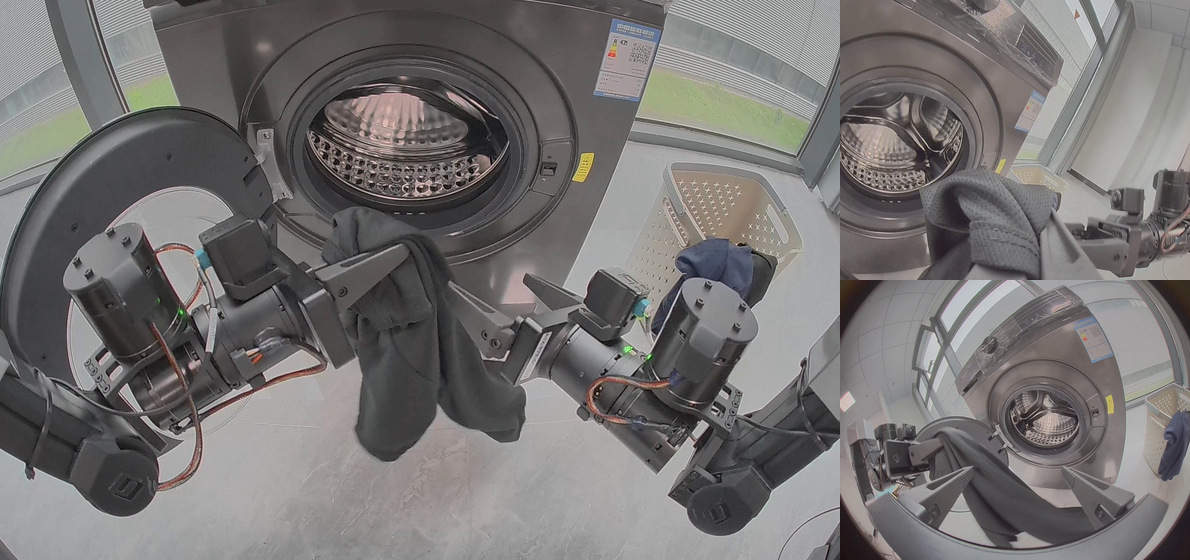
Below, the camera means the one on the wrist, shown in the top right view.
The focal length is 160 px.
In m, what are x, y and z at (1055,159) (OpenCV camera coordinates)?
(0.560, 0.274, 2.192)

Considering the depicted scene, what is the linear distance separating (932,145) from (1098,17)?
2344mm

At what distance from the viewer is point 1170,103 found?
5.190 ft

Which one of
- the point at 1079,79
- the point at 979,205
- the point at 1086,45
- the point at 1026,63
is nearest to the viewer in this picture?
the point at 979,205

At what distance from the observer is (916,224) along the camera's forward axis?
1.198 feet

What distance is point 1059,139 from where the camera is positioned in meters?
2.119

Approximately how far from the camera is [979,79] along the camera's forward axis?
0.294 meters

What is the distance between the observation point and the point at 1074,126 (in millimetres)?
2062

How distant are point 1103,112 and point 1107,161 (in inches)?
30.54

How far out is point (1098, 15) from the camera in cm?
149.8

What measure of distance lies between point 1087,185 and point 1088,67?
176.5cm

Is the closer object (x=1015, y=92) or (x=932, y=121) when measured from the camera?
(x=1015, y=92)

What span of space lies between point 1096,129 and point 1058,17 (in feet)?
5.591

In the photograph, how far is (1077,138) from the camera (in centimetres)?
211.8

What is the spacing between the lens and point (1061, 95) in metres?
1.908

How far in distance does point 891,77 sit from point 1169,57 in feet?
10.009

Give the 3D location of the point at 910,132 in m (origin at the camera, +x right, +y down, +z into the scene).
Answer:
(-0.381, -0.017, 0.528)

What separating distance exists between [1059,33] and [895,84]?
1.586 m

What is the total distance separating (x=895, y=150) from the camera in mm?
516

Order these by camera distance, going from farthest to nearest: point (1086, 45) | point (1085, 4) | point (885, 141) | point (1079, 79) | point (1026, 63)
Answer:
1. point (1079, 79)
2. point (1086, 45)
3. point (1085, 4)
4. point (885, 141)
5. point (1026, 63)

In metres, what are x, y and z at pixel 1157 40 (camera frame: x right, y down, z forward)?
(2.250, -1.535, 1.602)

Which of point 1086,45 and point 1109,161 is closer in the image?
point 1086,45

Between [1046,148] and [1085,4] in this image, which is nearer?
[1085,4]
